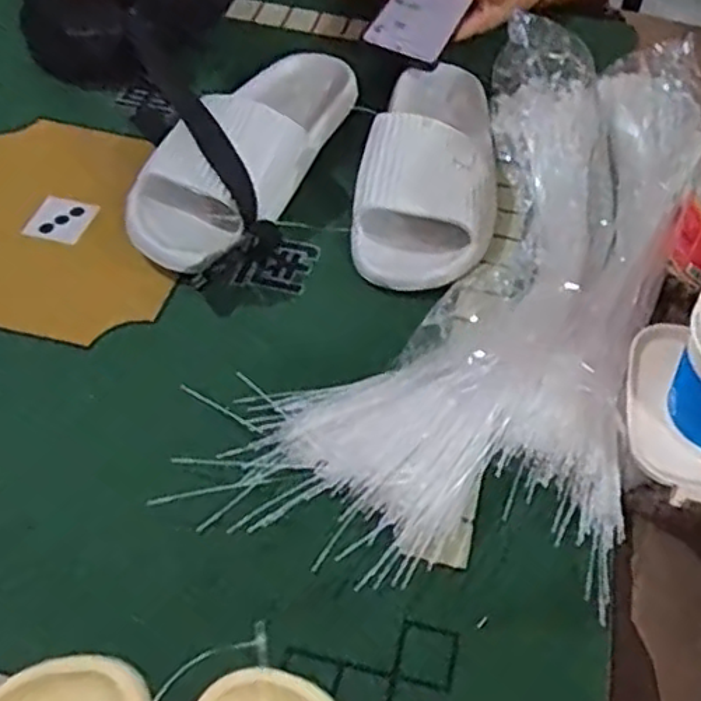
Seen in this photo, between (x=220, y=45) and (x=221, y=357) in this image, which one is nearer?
(x=221, y=357)

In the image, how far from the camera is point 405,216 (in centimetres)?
60.3

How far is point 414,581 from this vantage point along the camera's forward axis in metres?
0.465

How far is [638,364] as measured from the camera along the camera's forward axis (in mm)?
489

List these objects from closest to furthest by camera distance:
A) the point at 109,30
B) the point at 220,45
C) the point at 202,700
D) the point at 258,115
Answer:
the point at 202,700
the point at 258,115
the point at 109,30
the point at 220,45

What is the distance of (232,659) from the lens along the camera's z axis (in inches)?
16.48

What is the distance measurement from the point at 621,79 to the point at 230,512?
496mm

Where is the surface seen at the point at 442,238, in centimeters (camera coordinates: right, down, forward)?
(7.0, -8.4, 60.9)

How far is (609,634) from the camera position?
0.447m

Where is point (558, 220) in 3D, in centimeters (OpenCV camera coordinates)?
(15.7, -9.8, 60.5)

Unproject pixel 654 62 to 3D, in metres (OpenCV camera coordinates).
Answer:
(0.275, -0.260, 0.713)

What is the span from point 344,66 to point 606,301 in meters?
0.370

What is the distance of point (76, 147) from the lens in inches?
27.79

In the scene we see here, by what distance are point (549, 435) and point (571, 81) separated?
0.341 m

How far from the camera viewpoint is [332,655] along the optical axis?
1.454ft

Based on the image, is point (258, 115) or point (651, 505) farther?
point (258, 115)

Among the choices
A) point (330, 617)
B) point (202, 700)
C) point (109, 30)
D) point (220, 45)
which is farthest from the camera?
point (220, 45)

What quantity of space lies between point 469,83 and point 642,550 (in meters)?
0.453

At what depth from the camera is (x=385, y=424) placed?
49.2 centimetres

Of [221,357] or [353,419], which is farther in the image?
[221,357]

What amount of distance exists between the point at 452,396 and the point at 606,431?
9.4cm

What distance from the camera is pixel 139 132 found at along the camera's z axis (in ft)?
2.519

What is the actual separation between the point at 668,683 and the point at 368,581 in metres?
0.168
